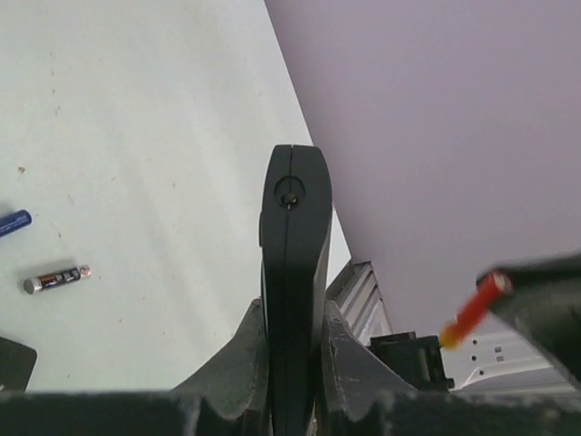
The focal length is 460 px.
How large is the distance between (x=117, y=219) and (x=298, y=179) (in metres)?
0.296

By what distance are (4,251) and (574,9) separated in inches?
28.69

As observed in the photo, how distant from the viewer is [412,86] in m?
0.740

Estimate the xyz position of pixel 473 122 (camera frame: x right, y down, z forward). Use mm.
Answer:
(289, -150, 718)

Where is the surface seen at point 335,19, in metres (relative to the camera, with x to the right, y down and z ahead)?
(0.074, -0.323, 0.759)

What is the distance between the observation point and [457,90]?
71.6 centimetres

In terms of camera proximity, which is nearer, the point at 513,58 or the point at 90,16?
the point at 90,16

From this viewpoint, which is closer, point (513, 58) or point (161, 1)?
point (161, 1)

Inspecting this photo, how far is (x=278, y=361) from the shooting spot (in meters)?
0.092

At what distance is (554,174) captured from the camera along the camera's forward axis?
690 millimetres

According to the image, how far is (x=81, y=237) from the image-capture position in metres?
0.321

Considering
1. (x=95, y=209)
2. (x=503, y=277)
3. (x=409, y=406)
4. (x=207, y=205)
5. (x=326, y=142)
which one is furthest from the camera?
(x=326, y=142)

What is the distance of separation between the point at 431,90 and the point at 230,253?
1.487ft

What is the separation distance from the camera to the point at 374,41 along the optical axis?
2.447 feet

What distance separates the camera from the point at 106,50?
39.3 cm

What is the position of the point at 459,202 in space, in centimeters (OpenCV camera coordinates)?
(28.3, -2.6, 75.8)

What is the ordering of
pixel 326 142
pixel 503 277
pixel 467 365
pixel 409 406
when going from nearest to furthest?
pixel 409 406 < pixel 503 277 < pixel 467 365 < pixel 326 142

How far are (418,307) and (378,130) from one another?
1.087ft

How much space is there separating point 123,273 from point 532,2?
0.653 metres

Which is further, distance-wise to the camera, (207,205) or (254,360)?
(207,205)

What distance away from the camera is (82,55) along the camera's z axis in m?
0.369

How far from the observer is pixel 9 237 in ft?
0.908

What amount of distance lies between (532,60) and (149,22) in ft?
1.748
